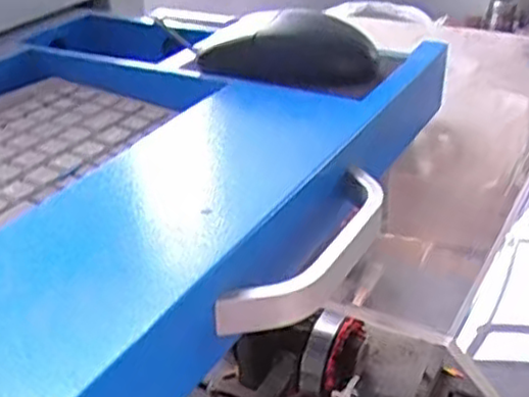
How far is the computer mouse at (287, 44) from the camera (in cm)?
45.5
